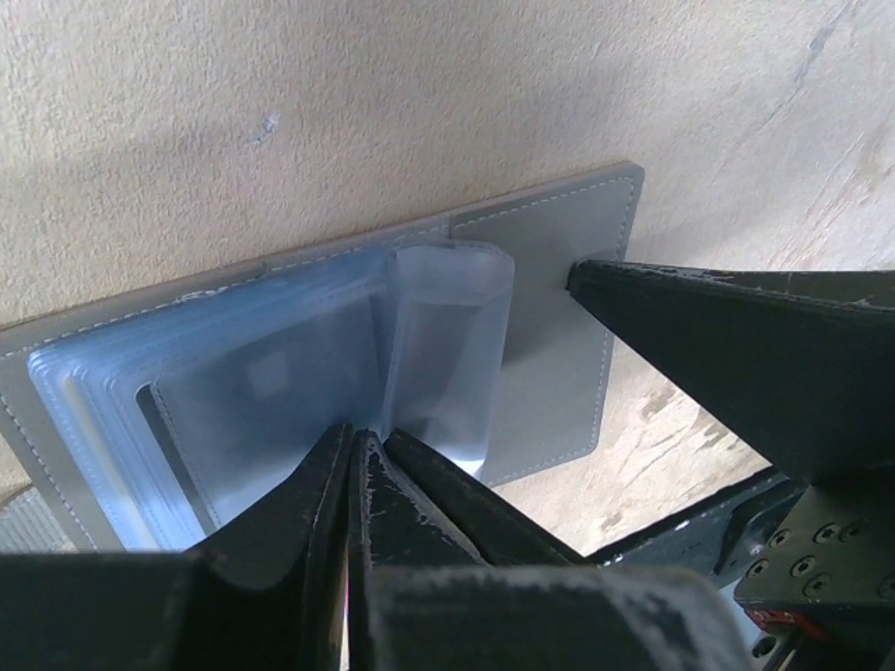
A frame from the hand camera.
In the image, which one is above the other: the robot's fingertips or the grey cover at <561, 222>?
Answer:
the grey cover at <561, 222>
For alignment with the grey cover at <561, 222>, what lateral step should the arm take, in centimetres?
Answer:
5.4 to the right
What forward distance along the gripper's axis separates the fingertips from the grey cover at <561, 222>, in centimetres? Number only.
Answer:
4.6
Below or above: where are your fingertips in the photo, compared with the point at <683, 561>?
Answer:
above
